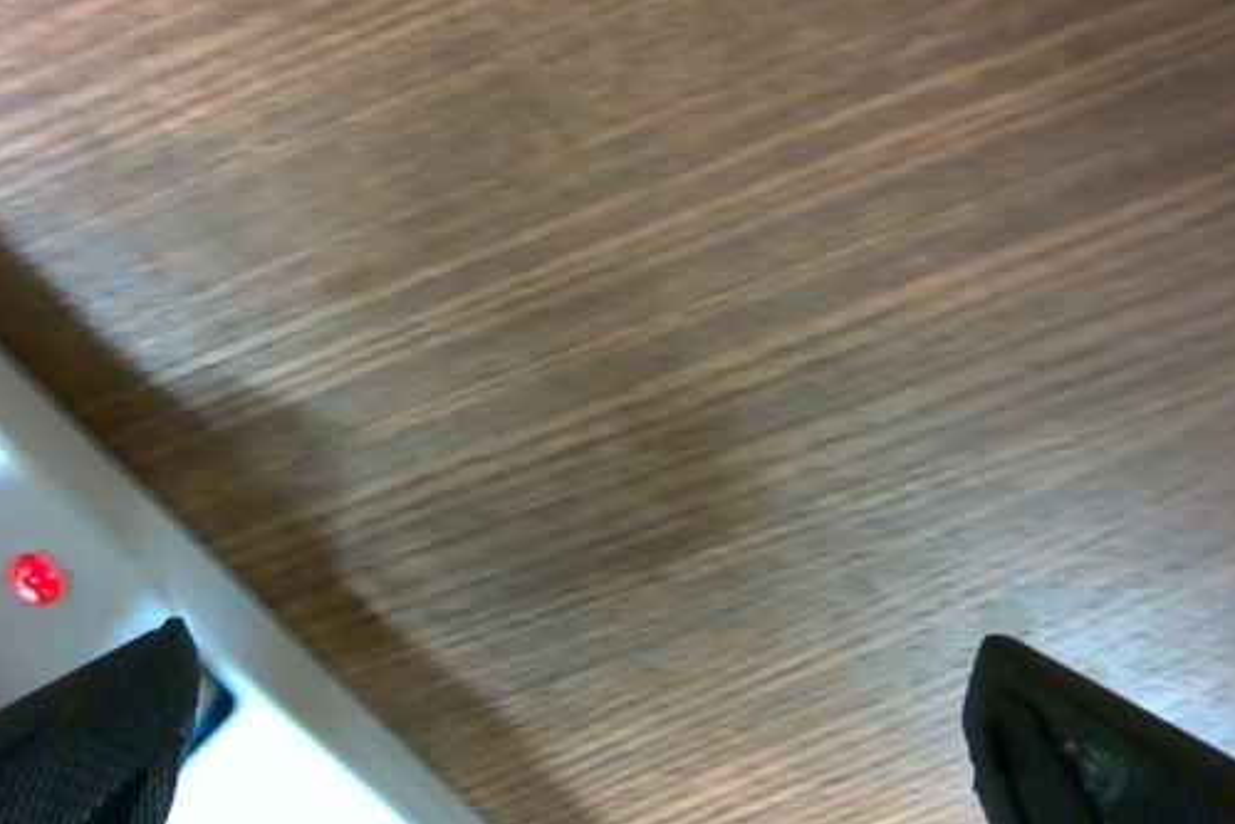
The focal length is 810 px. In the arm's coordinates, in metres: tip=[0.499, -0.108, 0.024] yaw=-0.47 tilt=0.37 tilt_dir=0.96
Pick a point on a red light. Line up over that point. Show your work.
Red light: at (35, 580)
Where the gripper would land: (571, 588)
Error right in the picture: about -0.070 m
Error up in the picture: about 0.008 m
Picture right, in the arm's axes = (cos(yaw), sin(yaw)) = (cos(-0.47), sin(-0.47)) = (0.892, -0.453)
Picture up, in the arm's axes = (-sin(yaw), cos(yaw)) = (0.453, 0.892)
Move = error right * picture right + error up * picture up = -0.070 * (0.892, -0.453) + 0.008 * (0.453, 0.892) = (-0.059, 0.039) m
Target = tip + move = (0.499, -0.108) + (-0.059, 0.039) = (0.440, -0.069) m
Distance to move = sqrt((-0.059)^2 + 0.039^2) = 0.071 m
Lined up before the move (within 0.02 m)? 0.071 >= 0.02, so no
